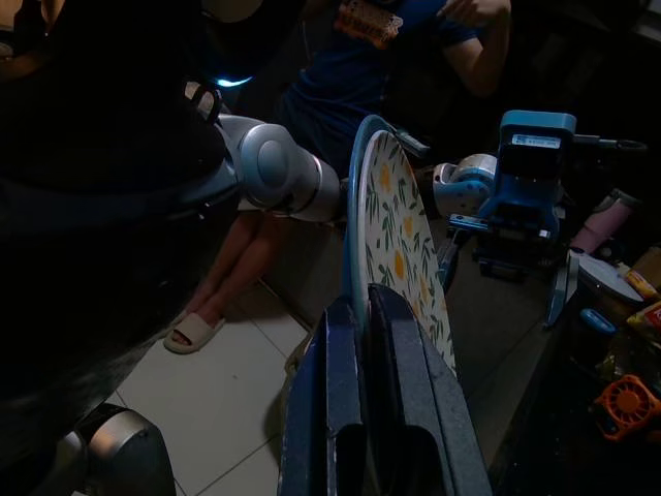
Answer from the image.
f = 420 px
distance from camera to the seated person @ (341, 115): 111.0 centimetres
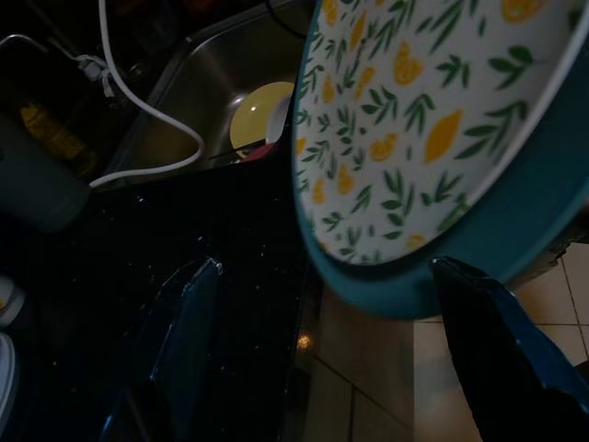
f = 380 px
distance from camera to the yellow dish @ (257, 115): 89.6 centimetres
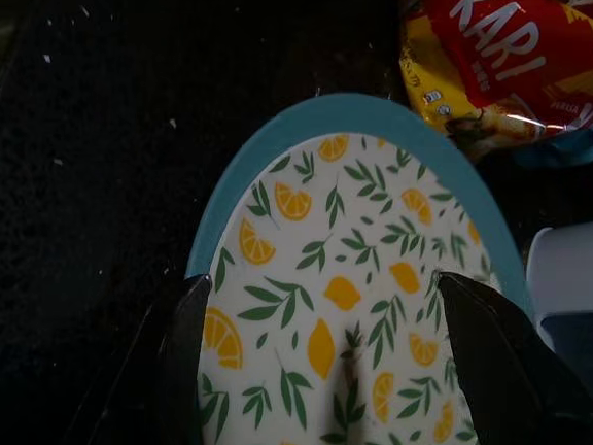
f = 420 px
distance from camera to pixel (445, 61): 25.4 centimetres
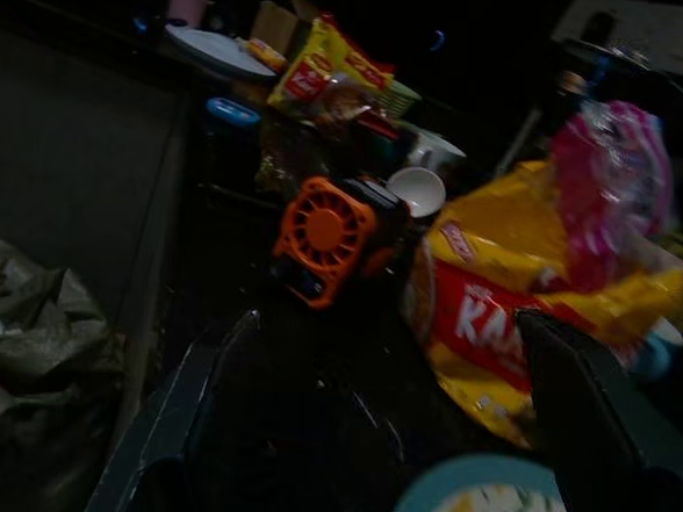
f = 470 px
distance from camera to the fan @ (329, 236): 31.1 centimetres
